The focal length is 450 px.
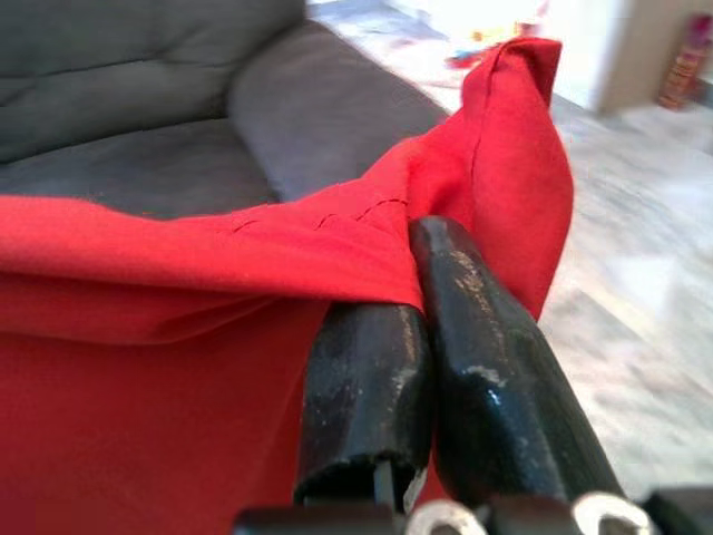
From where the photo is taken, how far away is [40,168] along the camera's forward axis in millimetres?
817

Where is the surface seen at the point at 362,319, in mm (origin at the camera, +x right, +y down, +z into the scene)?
(1, 8, 60)

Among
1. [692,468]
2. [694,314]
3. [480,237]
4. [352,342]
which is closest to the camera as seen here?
[352,342]

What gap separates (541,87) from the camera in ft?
0.38

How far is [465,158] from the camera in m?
0.11

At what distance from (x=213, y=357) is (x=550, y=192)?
81mm

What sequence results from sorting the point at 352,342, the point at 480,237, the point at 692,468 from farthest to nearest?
the point at 692,468
the point at 480,237
the point at 352,342

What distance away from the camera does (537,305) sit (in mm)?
100

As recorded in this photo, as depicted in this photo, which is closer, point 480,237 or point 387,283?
point 387,283

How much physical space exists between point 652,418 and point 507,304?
1.00m

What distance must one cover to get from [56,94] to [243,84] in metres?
0.35

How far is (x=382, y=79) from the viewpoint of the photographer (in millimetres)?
704

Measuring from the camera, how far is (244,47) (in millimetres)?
890

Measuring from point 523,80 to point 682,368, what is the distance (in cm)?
106.2

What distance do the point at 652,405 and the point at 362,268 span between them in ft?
3.35

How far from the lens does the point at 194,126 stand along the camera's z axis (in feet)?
2.90

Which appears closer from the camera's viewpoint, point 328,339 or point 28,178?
point 328,339

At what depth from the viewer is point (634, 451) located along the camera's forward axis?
2.637ft

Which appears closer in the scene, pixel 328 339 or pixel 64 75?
pixel 328 339

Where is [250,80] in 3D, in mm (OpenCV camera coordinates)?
(-197, -341, 852)

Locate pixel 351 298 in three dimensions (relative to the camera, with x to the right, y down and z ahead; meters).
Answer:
(0.000, 0.005, 0.062)

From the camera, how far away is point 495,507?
0.05m
